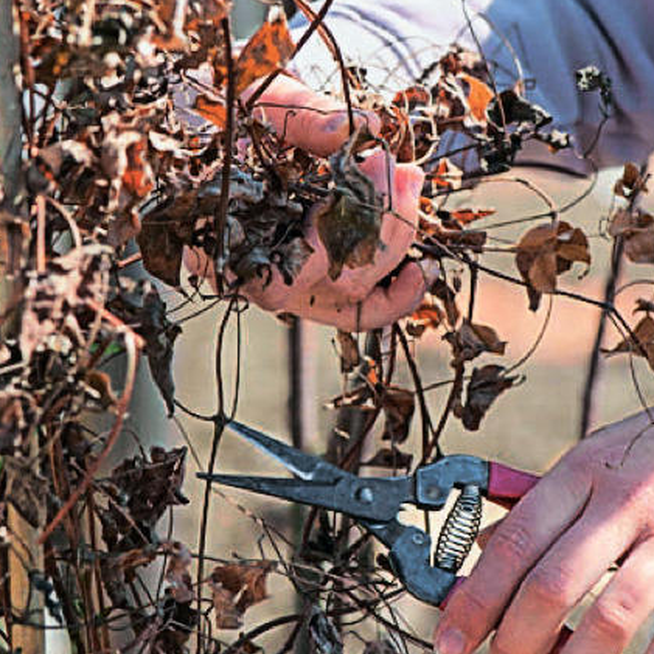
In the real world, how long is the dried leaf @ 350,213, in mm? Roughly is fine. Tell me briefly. Maybe 43 millimeters.
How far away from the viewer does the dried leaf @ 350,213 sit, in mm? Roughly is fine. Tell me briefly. Depth: 711 millimeters.
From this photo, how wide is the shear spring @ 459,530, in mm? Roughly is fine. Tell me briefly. Something like 12 millimeters.
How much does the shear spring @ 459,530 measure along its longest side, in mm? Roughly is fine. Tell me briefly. I'd guess 33 millimeters.
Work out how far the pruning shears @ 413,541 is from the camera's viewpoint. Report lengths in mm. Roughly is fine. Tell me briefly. That's 829 millimeters.
